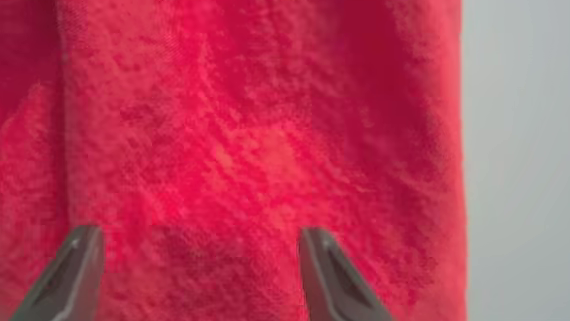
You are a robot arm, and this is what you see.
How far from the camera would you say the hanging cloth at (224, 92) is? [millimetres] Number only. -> 121
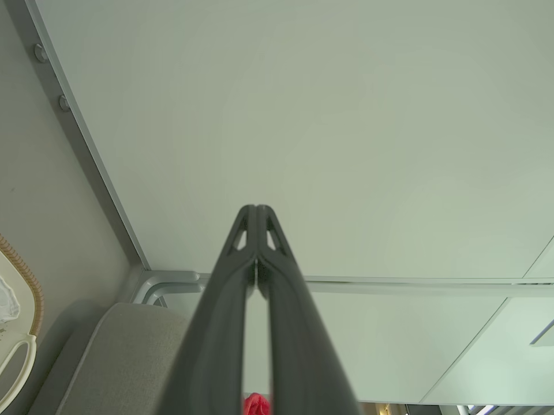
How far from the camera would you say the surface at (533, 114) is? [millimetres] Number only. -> 556
